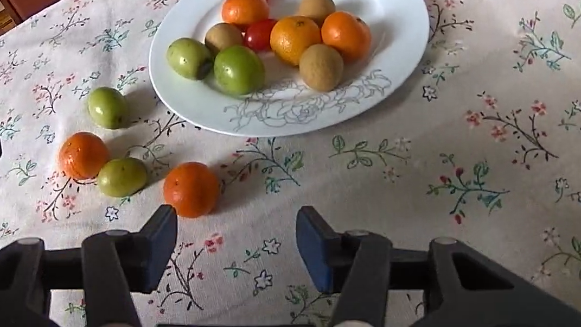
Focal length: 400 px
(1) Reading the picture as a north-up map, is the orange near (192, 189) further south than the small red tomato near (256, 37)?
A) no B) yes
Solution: B
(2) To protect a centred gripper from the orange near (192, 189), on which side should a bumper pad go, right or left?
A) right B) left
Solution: B
